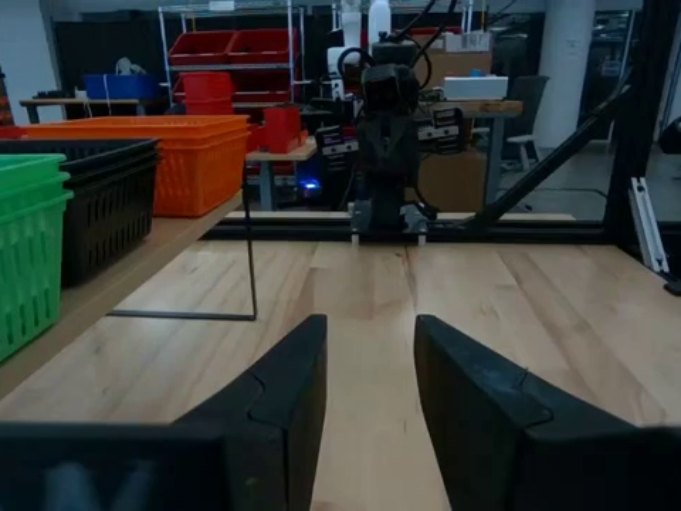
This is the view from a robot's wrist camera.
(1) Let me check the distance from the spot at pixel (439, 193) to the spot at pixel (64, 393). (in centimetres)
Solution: 231.5 cm.
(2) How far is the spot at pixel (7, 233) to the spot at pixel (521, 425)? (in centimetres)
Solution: 18.7 cm.
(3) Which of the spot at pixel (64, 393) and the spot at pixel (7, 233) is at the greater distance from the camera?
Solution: The spot at pixel (64, 393).
